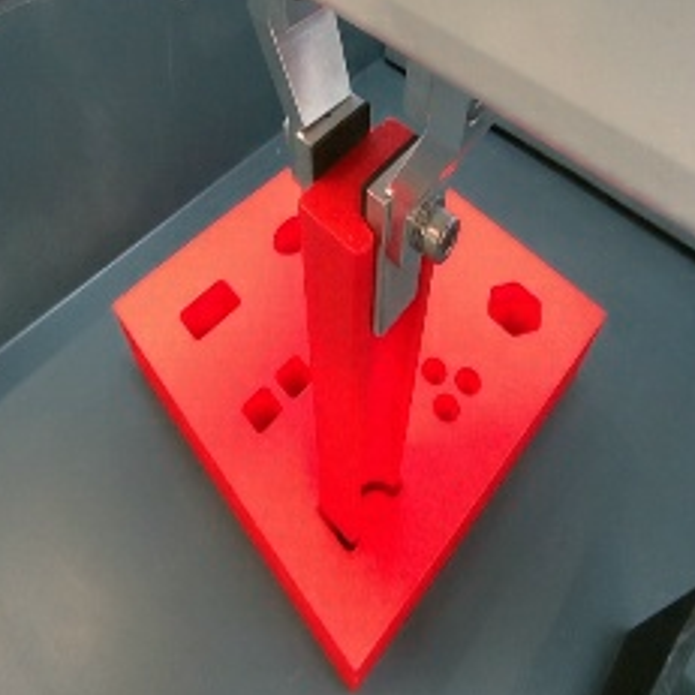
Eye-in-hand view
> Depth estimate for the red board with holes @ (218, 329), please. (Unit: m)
0.293 m
